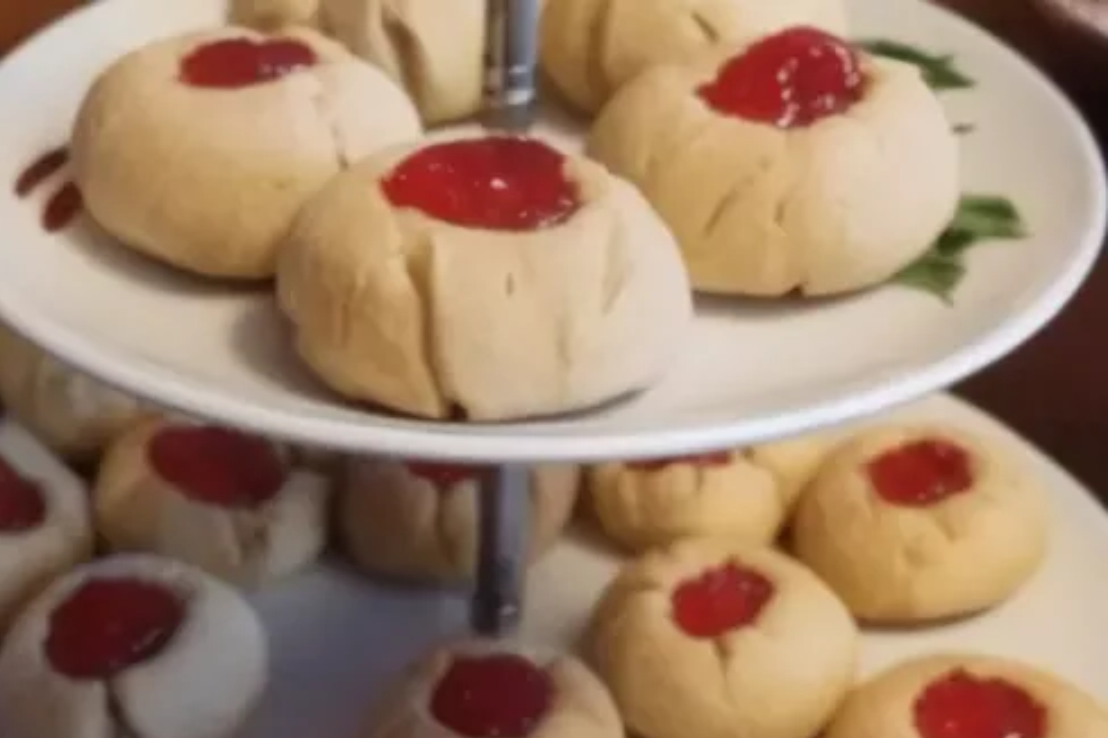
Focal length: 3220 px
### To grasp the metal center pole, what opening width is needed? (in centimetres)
approx. 0.7 cm

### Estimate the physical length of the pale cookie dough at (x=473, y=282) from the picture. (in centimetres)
approx. 4.6 cm

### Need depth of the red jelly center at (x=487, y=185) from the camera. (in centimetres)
approx. 36.6 cm

